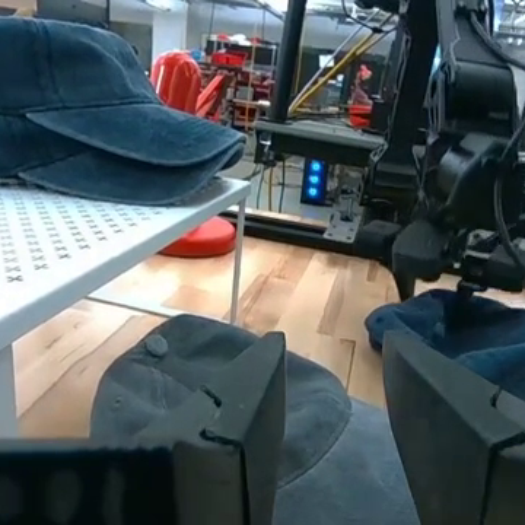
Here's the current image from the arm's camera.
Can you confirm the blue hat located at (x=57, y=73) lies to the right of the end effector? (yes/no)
no
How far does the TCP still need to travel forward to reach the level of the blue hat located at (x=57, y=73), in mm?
256
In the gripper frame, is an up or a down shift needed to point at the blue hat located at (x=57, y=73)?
up
